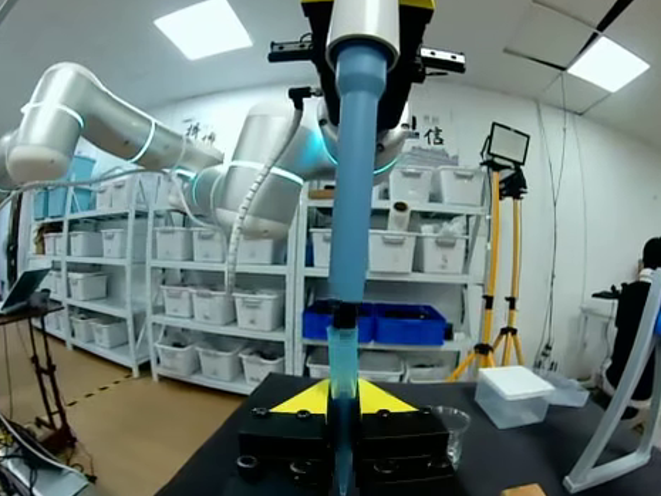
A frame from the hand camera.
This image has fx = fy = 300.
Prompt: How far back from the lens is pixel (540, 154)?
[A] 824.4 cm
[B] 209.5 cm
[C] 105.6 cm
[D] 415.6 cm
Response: B

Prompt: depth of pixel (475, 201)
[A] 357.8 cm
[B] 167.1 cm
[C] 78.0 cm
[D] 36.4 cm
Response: B

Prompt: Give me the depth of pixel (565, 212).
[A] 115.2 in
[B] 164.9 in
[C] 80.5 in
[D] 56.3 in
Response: C

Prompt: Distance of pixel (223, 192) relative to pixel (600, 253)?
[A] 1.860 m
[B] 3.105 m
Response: B

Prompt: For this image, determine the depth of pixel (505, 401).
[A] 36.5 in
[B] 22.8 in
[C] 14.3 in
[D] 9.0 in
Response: C

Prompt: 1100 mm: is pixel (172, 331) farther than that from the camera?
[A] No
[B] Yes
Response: B

